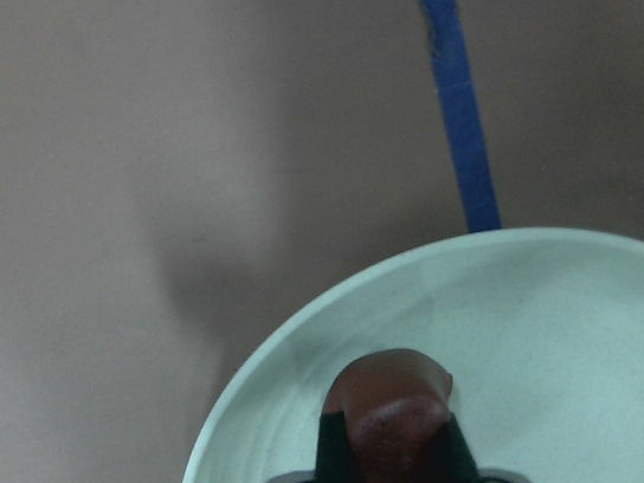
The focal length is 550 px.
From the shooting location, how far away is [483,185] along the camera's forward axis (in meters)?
0.162

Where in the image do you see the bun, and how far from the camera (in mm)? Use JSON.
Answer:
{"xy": [387, 410], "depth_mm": 134}

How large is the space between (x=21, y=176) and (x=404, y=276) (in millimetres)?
113

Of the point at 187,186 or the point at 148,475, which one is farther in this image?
the point at 148,475

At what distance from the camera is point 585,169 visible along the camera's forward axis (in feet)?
0.527

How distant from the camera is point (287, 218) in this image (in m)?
0.163

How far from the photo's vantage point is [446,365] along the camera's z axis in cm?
17.1

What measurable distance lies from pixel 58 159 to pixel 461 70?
4.61 inches

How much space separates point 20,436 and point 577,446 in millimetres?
183

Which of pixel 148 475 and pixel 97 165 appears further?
pixel 148 475

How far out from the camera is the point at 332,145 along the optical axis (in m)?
0.159

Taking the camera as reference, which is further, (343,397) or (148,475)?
(148,475)

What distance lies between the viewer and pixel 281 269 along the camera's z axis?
167mm

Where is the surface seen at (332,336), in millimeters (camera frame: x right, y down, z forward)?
(3, 28, 161)

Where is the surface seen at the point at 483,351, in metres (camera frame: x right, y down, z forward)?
(0.051, 0.035, 0.170)

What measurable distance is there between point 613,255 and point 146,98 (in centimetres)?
13.6

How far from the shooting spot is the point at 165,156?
0.523ft

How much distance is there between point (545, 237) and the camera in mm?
141
